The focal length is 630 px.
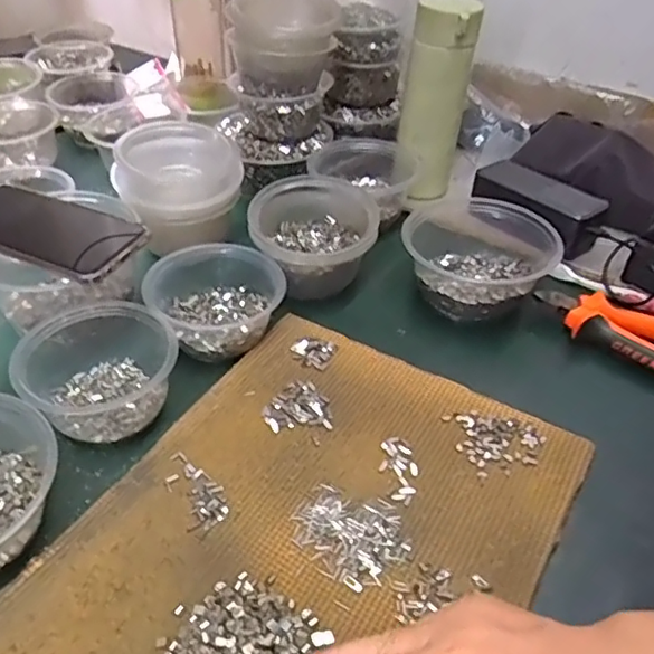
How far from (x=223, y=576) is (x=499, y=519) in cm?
18.1

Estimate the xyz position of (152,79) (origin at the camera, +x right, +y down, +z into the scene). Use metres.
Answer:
(-0.240, -0.338, 0.867)

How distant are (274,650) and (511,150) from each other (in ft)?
2.150

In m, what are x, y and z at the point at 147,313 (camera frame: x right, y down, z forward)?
(-0.140, -0.010, 0.482)

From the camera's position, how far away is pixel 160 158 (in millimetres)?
633

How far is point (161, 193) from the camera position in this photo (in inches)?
23.11

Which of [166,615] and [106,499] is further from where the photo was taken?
[106,499]

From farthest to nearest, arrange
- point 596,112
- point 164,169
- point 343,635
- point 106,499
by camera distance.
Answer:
1. point 596,112
2. point 164,169
3. point 106,499
4. point 343,635

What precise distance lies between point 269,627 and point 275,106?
509 mm

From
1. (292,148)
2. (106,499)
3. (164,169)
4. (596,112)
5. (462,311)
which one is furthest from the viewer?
(596,112)

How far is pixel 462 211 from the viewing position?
25.92 inches

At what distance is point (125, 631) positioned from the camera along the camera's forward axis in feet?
1.149

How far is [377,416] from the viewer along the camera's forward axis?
475 millimetres

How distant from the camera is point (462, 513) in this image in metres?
0.417

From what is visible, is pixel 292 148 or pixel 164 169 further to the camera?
pixel 292 148

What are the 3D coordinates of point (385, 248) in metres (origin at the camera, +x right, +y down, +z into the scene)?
(0.060, -0.082, 0.670)

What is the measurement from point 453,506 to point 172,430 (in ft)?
0.678

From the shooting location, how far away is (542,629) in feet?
0.946

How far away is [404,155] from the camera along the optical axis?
2.298 ft

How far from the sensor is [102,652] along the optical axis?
0.341 metres

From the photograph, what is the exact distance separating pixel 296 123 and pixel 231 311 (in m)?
0.247

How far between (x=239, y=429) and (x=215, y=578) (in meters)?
0.117

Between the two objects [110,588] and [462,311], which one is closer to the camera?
[110,588]
